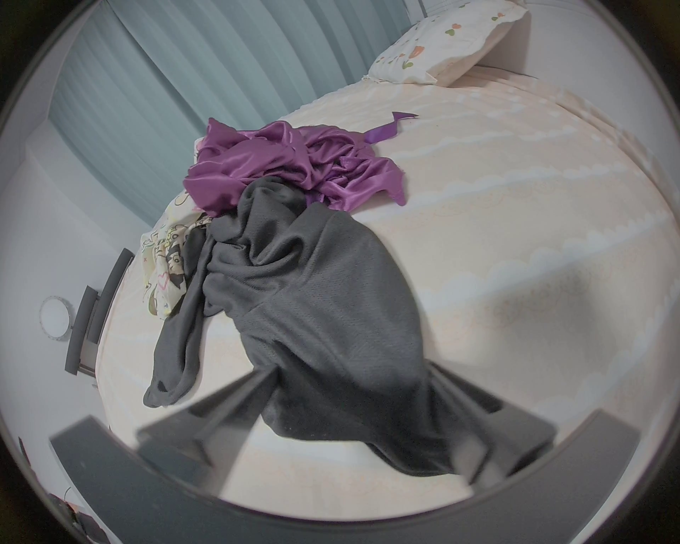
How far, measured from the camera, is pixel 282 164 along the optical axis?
0.129 m

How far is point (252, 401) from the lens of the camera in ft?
0.211

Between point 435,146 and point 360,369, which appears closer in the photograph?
point 360,369

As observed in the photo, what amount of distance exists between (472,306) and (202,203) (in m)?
0.203

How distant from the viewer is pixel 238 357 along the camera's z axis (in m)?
0.121

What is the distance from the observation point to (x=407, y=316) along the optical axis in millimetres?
88

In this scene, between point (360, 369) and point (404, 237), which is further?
point (404, 237)

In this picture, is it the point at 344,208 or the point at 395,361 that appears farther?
the point at 344,208

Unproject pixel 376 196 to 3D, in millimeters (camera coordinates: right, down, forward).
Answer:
(32, -65, 147)

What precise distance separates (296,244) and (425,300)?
0.084m

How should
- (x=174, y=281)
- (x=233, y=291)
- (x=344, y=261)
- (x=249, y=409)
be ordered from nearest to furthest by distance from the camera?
1. (x=249, y=409)
2. (x=344, y=261)
3. (x=233, y=291)
4. (x=174, y=281)

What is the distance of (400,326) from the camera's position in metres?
0.086

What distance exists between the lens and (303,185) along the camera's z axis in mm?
144

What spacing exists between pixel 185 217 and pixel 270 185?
135 mm

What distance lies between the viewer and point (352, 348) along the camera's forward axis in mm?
89

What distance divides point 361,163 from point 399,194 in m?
0.053

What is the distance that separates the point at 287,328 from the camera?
0.107 metres

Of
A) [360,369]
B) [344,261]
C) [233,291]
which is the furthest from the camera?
[233,291]

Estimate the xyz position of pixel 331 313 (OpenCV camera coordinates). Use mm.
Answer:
(-4, 23, 100)

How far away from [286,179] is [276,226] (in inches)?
1.89

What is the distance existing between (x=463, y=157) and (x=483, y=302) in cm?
13.9

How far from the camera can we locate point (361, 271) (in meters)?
0.104

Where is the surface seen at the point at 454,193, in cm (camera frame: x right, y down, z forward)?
(8.7, -6.0, 11.8)
